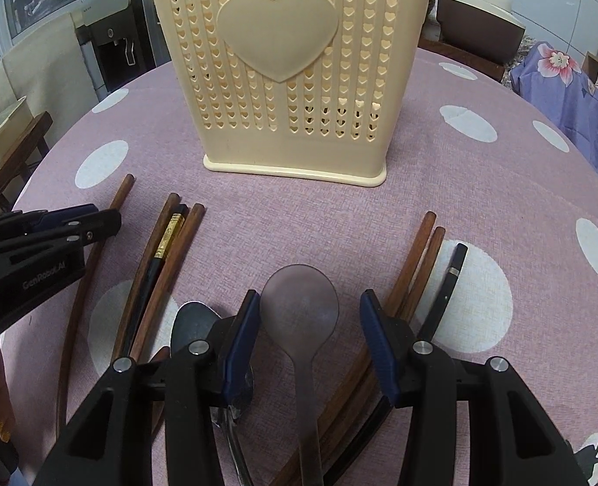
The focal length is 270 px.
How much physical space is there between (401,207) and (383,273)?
0.162 ft

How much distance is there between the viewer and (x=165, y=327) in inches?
4.84

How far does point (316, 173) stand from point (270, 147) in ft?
0.113

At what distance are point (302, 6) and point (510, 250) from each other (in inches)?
7.32

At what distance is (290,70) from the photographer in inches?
4.41

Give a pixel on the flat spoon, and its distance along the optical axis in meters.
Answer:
(300, 301), 0.125 meters

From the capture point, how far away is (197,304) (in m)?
0.113

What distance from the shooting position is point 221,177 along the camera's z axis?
0.592ft

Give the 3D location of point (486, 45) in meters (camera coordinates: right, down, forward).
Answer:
(0.425, -0.446, 0.368)

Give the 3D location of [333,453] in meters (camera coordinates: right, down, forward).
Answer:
(0.014, 0.092, 0.089)

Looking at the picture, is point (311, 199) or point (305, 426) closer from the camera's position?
point (305, 426)

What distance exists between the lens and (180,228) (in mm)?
153

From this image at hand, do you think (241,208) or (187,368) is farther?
(241,208)

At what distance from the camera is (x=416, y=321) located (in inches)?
4.74

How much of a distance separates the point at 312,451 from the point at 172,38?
0.683 ft

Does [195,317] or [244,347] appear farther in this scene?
[195,317]

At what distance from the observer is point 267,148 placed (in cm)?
16.2

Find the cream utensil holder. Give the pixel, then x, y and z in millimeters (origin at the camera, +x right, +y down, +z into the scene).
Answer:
(292, 70), at (-4, -84, 112)

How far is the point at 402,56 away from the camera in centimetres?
9.5
